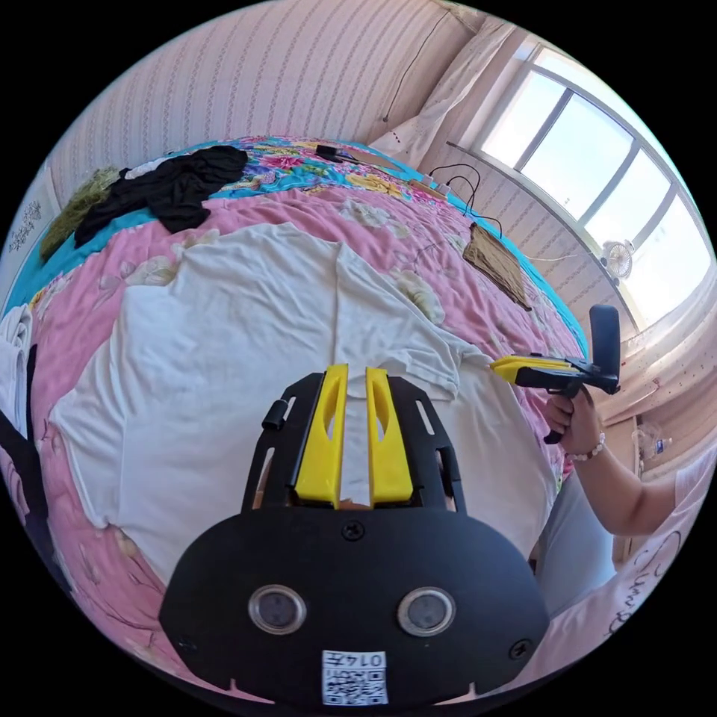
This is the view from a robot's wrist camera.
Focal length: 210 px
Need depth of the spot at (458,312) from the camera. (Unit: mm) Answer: About 291mm
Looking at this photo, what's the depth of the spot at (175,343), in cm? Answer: About 15.3cm
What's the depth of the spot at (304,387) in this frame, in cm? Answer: About 10.0cm
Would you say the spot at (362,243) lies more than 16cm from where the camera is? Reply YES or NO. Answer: YES
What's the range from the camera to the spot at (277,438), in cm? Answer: About 7.6cm
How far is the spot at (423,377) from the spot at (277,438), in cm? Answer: About 17.9cm
